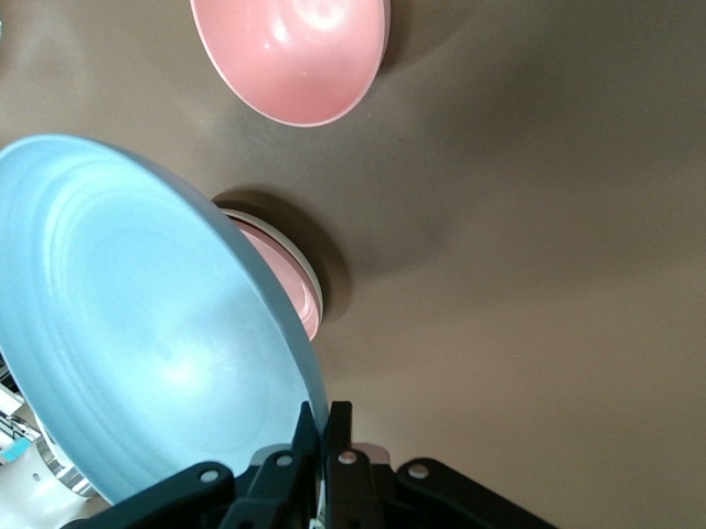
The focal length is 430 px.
**Find the distance between the spot at (395, 34) and the camera. Give it in cm.**
about 28.8 centimetres

**What's the range from the camera to the spot at (571, 234) in cm?**
about 32.5 centimetres

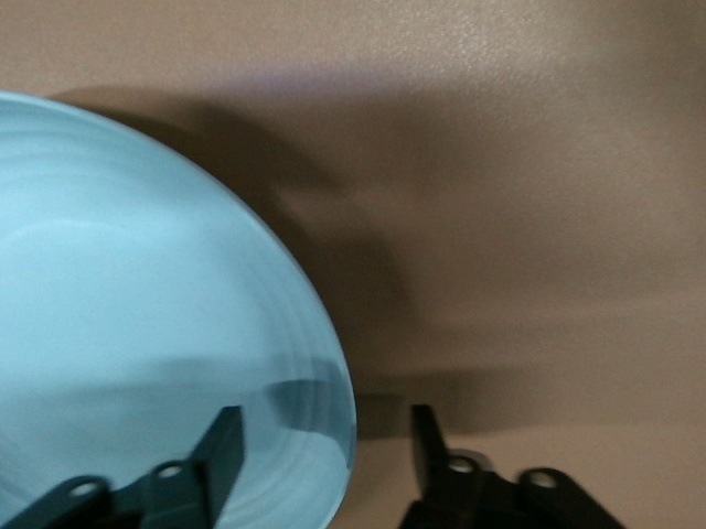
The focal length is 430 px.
**Find the distance between the spot at (547, 290) and the camera. Give it in cm.**
about 13.8 centimetres

**What's the range from the camera to the spot at (580, 183) in cm?**
about 12.5 centimetres

